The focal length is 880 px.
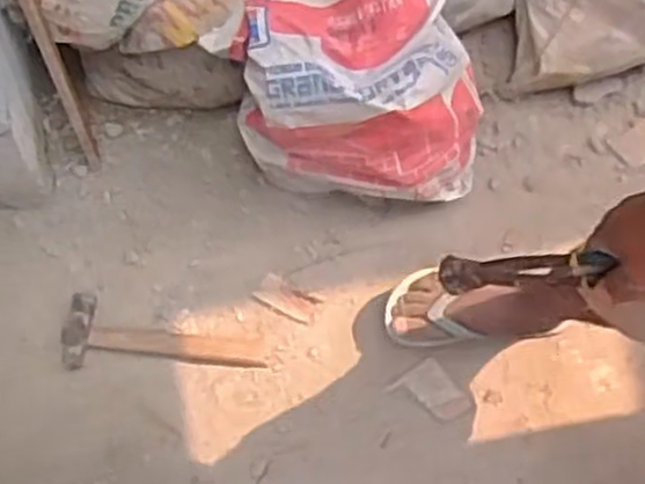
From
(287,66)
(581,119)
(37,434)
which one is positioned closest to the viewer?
(287,66)

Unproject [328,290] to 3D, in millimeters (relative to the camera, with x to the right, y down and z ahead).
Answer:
(8, 71, 1306)

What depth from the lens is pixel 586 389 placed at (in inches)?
49.17

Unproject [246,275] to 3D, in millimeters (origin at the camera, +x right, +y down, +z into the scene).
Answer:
(-115, 50, 1316)

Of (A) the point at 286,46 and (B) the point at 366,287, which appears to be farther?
(B) the point at 366,287

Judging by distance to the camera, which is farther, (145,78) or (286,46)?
(145,78)

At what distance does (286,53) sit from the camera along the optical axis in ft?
3.728

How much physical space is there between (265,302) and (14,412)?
397mm

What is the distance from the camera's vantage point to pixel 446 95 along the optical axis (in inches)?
46.32

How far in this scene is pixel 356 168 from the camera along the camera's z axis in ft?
4.008

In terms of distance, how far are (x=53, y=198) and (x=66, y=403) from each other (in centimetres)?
31.5

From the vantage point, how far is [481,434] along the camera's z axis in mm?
1216

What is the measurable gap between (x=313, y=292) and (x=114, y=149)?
1.296 ft

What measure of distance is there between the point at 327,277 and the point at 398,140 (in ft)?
0.834

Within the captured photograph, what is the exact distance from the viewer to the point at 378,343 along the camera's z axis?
126.8 centimetres

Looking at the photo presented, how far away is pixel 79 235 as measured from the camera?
52.27 inches

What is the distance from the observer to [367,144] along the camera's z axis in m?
1.177

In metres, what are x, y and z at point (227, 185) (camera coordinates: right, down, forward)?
(-0.148, -0.088, 1.364)

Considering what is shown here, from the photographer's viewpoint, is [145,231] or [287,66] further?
[145,231]

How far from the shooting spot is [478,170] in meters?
1.366

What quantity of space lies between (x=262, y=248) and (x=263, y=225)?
0.038 meters

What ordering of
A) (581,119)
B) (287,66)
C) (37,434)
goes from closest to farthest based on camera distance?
(287,66)
(37,434)
(581,119)

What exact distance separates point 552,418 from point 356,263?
0.352 metres
